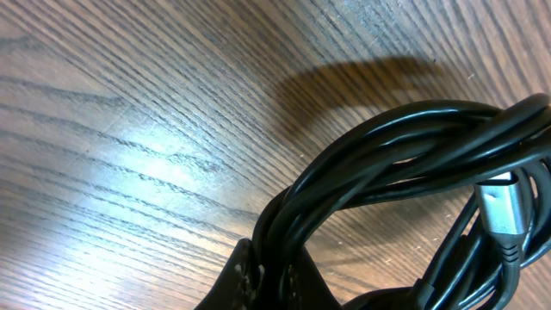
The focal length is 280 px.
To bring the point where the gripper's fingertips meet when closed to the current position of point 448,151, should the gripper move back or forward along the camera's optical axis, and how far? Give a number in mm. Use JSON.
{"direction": "back", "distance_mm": 17}

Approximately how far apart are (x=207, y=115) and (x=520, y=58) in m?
0.129

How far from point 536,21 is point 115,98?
16.4cm

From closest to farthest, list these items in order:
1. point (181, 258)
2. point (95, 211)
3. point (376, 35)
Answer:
1. point (376, 35)
2. point (95, 211)
3. point (181, 258)

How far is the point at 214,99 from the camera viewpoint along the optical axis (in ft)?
0.369

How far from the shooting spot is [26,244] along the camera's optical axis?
0.481 ft

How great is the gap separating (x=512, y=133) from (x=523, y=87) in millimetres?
63

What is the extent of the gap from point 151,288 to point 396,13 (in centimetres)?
19.2

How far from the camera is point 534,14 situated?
0.104m

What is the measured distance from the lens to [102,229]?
144 millimetres

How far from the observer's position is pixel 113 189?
13.2 centimetres

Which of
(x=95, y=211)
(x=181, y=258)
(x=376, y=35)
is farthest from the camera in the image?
(x=181, y=258)

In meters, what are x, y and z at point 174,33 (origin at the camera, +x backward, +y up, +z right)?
(-0.099, 0.044, -0.036)

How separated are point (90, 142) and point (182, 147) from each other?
39 mm

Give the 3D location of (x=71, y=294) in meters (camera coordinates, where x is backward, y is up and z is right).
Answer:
(-0.169, -0.085, -0.125)

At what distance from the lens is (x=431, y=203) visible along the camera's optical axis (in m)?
0.148

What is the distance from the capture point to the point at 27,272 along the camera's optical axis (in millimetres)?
157

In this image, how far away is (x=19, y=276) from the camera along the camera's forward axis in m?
0.159

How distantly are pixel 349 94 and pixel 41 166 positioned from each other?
13.9 cm

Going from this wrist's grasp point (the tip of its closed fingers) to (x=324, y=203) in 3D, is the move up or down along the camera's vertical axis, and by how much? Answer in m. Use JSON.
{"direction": "up", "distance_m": 0.019}

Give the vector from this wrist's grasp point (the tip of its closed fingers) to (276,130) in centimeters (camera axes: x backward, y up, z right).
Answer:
(-2.6, 4.5, 0.1)

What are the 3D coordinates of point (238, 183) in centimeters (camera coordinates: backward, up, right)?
(-13.4, -1.4, -1.8)

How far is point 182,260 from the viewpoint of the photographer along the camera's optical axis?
159mm

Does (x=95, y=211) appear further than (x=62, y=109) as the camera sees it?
Yes

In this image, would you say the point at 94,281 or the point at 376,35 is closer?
the point at 376,35

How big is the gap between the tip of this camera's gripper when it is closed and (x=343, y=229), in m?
0.070

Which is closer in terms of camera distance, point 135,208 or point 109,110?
point 109,110
